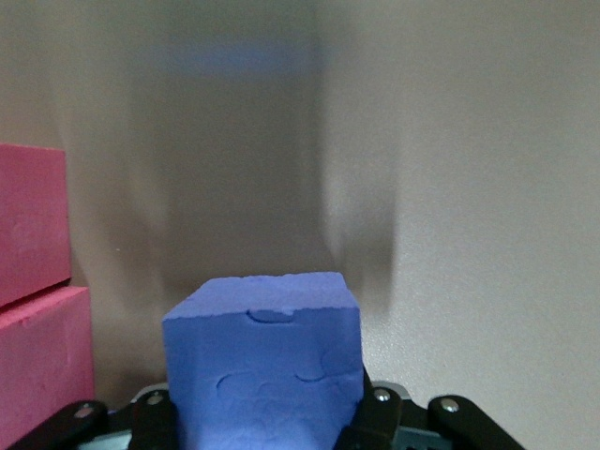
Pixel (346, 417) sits 10.7cm from the camera.
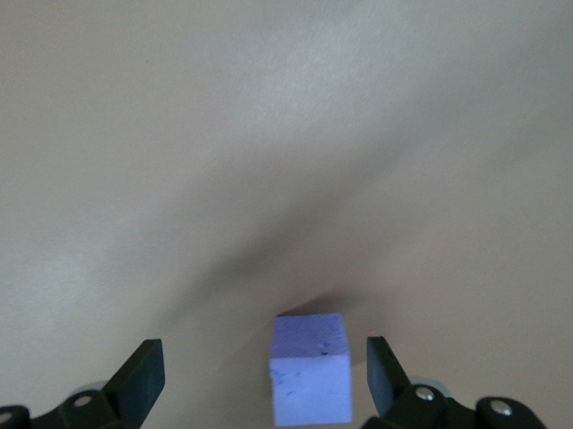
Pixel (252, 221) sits 29.0cm from the camera.
